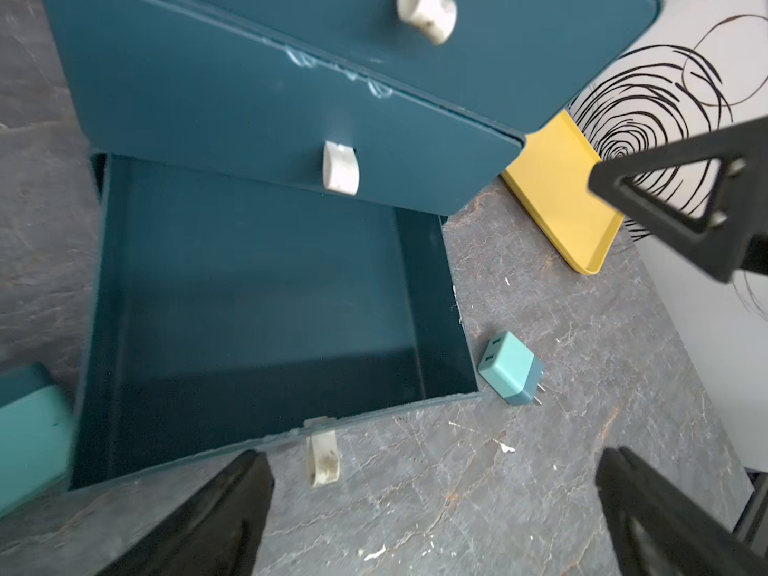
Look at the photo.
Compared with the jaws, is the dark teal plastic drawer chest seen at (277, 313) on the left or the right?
Going by the photo, left.
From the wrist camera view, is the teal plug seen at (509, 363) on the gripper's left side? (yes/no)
no
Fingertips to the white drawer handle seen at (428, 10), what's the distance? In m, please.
roughly 0.120 m
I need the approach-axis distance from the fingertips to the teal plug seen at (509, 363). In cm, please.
Approximately 16.3 cm.
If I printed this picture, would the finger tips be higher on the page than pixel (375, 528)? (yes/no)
Yes.
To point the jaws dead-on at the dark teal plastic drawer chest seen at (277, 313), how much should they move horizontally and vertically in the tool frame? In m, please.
You'd move 0.101 m left and 0.042 m down.
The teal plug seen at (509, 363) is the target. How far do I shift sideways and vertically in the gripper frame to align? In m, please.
Shift 0.063 m right and 0.113 m down.
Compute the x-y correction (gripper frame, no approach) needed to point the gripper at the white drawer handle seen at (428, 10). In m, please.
Go 0.001 m left and 0.103 m up.
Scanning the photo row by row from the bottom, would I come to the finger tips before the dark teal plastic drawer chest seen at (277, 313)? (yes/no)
Yes.
